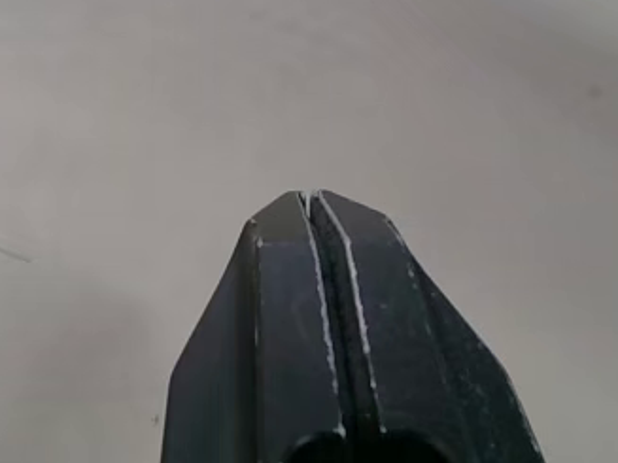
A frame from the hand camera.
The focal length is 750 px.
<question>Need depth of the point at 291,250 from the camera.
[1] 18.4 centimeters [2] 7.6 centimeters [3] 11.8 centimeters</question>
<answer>2</answer>
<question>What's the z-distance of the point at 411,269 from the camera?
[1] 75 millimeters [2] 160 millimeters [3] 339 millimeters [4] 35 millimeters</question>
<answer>1</answer>
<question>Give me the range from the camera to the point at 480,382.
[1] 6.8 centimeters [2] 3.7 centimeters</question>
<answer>1</answer>
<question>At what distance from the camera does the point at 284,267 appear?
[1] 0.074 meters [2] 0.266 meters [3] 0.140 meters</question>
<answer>1</answer>
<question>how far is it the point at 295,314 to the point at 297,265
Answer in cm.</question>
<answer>0.7 centimeters.</answer>
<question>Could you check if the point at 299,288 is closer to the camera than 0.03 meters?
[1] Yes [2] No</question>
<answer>2</answer>
